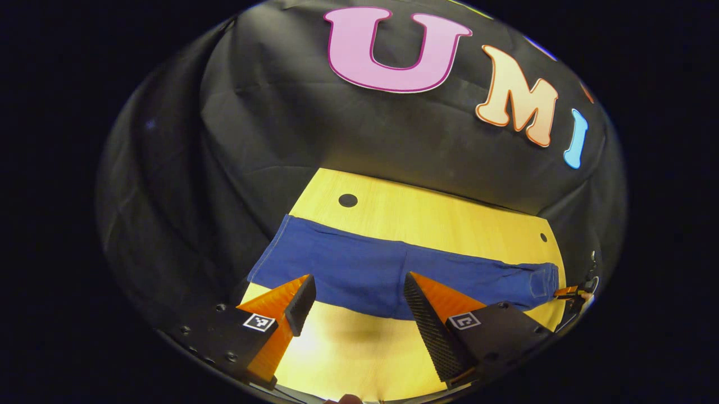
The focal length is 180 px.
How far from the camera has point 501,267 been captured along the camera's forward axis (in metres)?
0.27
